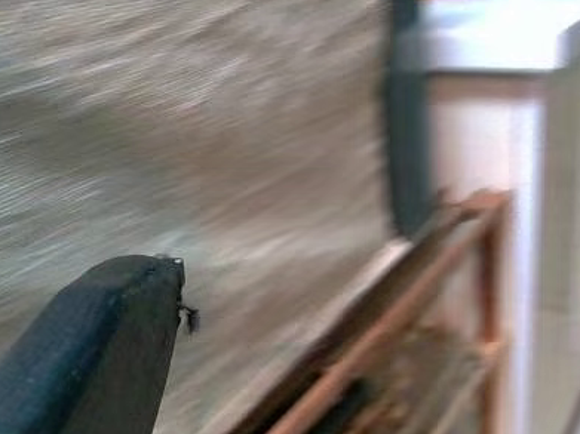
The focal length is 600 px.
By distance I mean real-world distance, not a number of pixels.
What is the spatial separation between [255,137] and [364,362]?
0.699ft

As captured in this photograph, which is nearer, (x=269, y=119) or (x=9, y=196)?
(x=9, y=196)

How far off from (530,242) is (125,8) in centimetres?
48.0

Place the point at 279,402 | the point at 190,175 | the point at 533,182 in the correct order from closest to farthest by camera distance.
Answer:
the point at 190,175 < the point at 279,402 < the point at 533,182

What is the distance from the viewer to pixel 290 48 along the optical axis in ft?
1.112

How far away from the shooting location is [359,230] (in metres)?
0.431

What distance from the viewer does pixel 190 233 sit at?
30.4 centimetres

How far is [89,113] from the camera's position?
9.96 inches

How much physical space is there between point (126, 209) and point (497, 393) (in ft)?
1.861

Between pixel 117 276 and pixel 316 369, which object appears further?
pixel 316 369

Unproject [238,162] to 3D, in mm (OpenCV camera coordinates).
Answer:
(-27, -29, 321)

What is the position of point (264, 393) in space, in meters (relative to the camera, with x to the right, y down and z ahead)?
(-0.015, 0.107, 0.364)

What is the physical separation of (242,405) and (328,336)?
8.9 centimetres

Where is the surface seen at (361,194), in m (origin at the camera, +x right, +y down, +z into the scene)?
(0.051, -0.015, 0.427)

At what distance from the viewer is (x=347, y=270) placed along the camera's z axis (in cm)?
42.4

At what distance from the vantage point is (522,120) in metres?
0.536

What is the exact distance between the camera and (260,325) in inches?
13.86

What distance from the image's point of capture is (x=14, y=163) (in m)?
0.234

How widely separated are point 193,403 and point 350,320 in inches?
6.41

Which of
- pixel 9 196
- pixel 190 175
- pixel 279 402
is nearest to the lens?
pixel 9 196

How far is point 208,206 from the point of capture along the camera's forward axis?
0.311 metres

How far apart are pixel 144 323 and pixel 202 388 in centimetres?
24.9

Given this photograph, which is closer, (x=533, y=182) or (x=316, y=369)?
(x=316, y=369)
